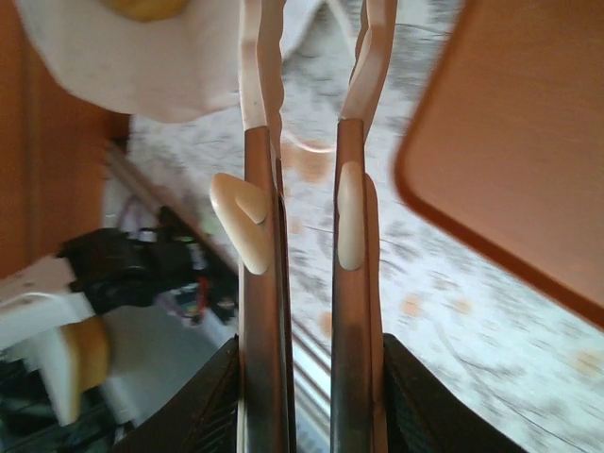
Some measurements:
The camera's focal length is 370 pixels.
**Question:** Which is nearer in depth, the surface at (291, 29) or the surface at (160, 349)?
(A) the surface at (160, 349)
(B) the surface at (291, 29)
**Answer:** B

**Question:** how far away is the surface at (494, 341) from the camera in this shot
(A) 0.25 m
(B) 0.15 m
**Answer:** A

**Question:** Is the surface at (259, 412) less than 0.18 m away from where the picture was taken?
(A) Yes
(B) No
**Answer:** A

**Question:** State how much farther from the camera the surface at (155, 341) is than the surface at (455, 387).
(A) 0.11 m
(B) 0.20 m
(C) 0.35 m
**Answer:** C

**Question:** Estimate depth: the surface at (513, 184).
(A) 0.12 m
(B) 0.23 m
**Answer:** B

